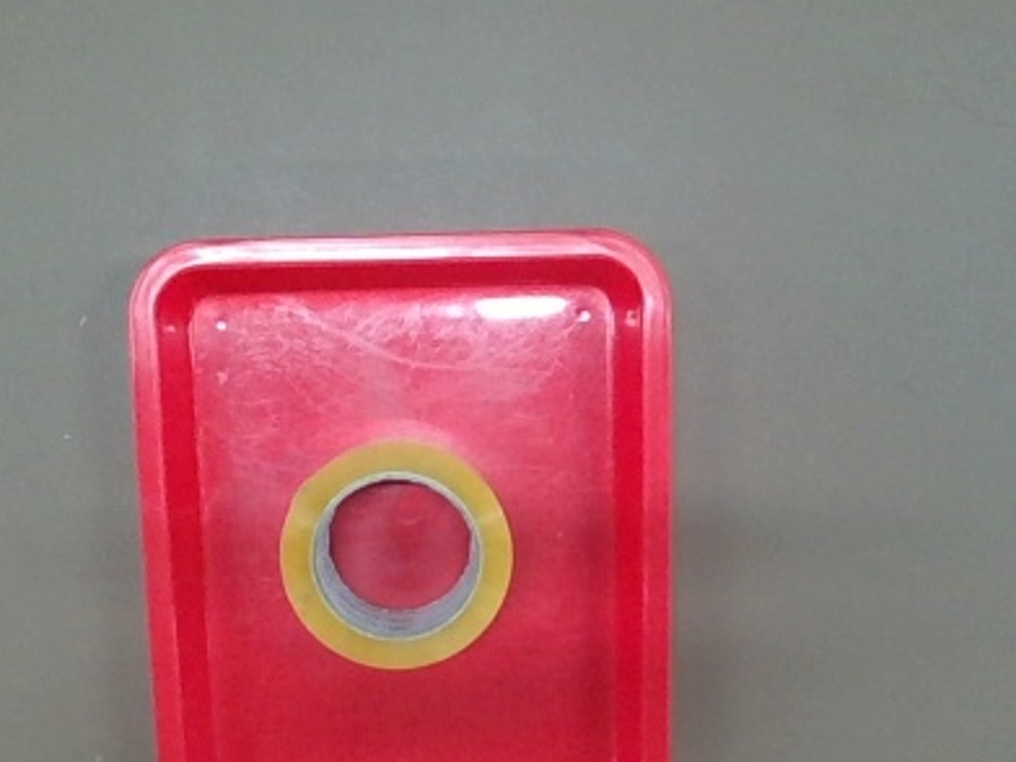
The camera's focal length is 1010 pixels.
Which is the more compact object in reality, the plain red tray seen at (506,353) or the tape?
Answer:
the tape
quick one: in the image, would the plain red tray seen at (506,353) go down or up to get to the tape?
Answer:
down
